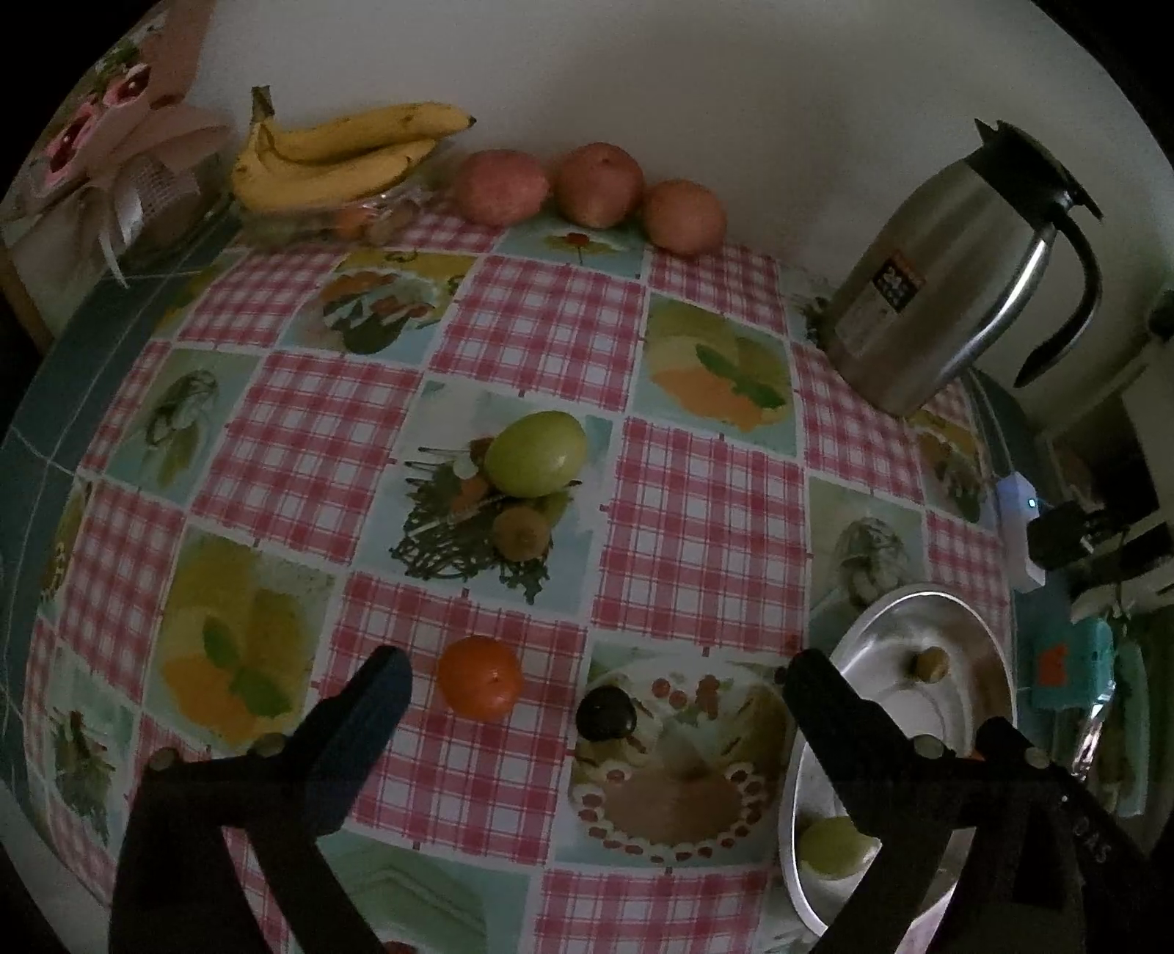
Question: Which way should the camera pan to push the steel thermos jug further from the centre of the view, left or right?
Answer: Left.

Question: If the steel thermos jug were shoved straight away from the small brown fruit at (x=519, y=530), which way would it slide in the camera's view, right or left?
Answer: Right.

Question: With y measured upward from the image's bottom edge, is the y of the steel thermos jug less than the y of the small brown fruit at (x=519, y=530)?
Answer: No.

